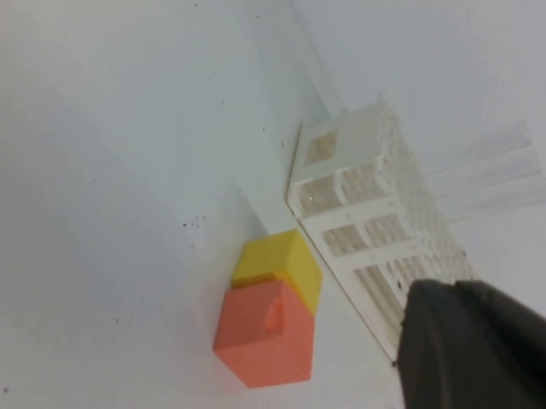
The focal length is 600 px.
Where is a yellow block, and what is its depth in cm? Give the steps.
Position in the image: (277, 257)
Endpoints: (242, 251), (321, 277)
Size in the image = √((321 − 242)² + (277 − 251)²) = 83 px
Physical size ≈ 4.6 cm
Depth = focal length × physical size ÷ size in the image = 600 × 4.6 ÷ 83 = 33.3 cm
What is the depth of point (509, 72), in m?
0.598
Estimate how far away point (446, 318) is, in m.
0.096
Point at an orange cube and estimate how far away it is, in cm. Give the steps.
Position in the image: (263, 343)
Endpoints: (257, 284), (270, 384)
Size in the image = √((270 − 257)² + (384 − 284)²) = 101 px
Physical size ≈ 4.7 cm
Depth = focal length × physical size ÷ size in the image = 600 × 4.7 ÷ 101 = 27.9 cm
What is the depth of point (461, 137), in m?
0.642
